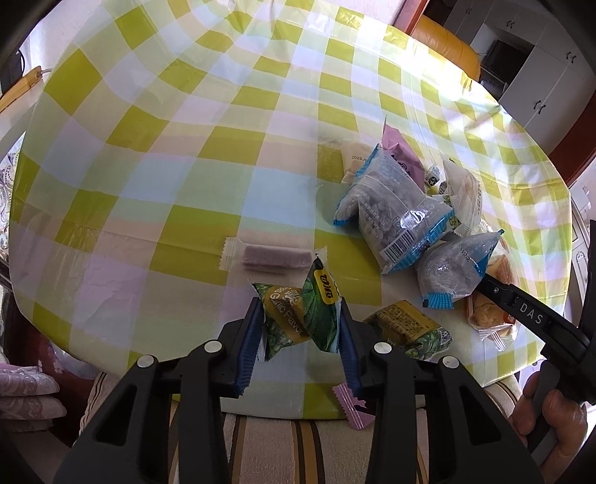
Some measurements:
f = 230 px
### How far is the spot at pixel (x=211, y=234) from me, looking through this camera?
approx. 6.1in

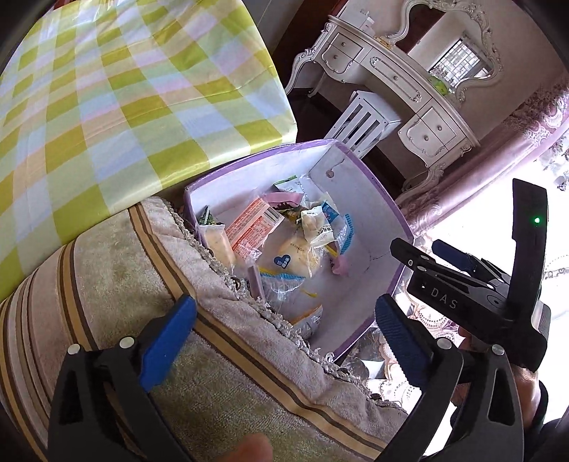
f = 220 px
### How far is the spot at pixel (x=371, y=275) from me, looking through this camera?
approx. 15.1in

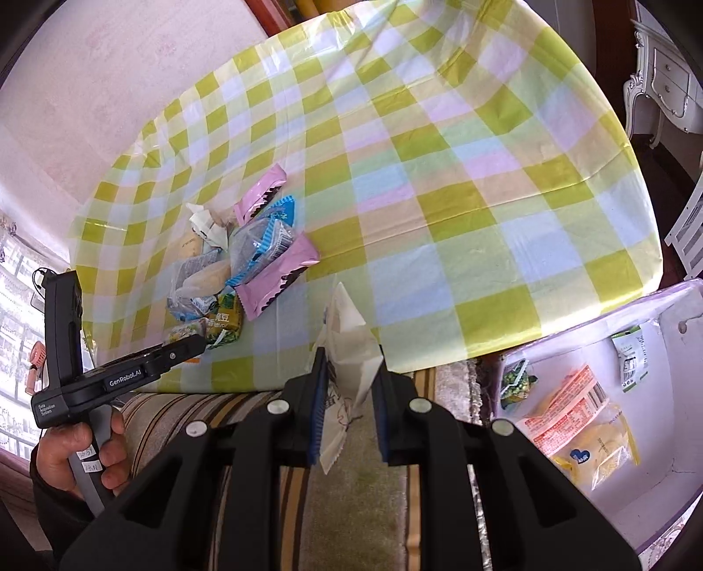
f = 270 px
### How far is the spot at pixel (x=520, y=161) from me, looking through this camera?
approx. 8.1in

